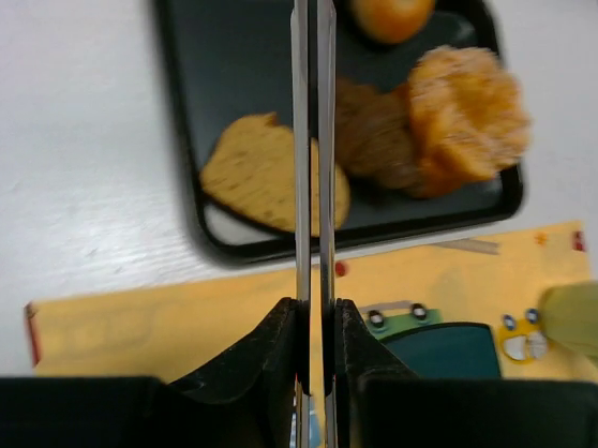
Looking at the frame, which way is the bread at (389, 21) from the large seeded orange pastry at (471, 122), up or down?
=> Up.
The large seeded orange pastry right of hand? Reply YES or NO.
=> YES.
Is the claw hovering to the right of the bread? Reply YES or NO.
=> NO.
